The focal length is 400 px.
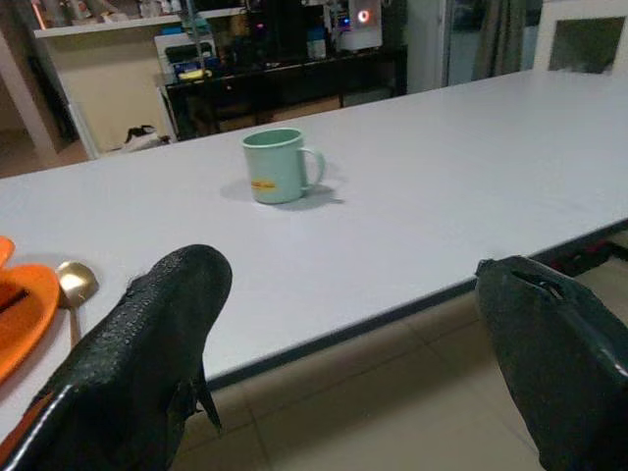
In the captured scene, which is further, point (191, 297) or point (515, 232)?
point (515, 232)

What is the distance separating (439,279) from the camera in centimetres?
33.1

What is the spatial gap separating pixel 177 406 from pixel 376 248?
0.322m

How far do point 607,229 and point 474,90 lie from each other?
0.636m

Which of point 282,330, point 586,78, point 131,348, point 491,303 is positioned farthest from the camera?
point 586,78

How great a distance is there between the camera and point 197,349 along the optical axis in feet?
0.264

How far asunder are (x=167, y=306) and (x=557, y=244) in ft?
1.225

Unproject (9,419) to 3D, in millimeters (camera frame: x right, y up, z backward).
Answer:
(-196, -117, -253)

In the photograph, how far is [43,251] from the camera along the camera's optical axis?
445 millimetres

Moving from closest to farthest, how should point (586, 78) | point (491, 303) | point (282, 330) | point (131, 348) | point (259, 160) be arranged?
1. point (131, 348)
2. point (491, 303)
3. point (282, 330)
4. point (259, 160)
5. point (586, 78)

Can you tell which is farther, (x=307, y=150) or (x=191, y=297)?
(x=307, y=150)

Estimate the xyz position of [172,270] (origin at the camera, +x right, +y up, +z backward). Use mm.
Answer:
(-30, -7, -82)

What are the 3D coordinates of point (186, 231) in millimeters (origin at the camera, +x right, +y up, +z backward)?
(-149, 5, -453)

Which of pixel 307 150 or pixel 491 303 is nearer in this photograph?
pixel 491 303

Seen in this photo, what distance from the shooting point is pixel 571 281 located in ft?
0.252

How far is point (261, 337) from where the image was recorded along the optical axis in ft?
0.966

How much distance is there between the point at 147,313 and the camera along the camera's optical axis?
0.066 meters

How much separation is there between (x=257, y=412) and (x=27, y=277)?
2.470ft

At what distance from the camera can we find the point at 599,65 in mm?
1152

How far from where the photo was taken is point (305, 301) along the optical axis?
1.062ft

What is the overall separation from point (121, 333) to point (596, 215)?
44.6 centimetres

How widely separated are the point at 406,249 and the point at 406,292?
64 mm

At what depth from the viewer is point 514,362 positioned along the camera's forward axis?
83mm
